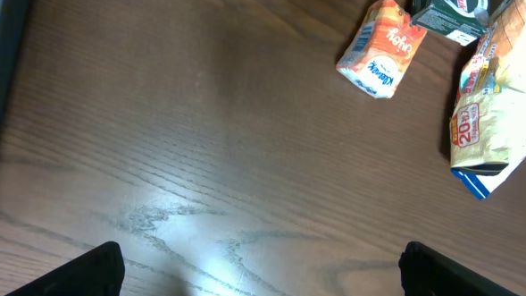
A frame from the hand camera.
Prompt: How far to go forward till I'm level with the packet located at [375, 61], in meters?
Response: About 0.184 meters along the axis.

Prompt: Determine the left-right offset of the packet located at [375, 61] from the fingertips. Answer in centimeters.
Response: 9.8 centimeters right or so.

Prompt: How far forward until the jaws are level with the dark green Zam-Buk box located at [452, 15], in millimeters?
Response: About 194 millimeters.

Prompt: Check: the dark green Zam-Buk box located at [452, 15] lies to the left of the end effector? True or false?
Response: False

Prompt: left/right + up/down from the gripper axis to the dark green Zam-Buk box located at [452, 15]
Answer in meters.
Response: Go 0.160 meters right and 0.072 meters up.

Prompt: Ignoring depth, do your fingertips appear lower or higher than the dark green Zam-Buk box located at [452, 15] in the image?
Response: In the image, the fingertips appear lower than the dark green Zam-Buk box located at [452, 15].

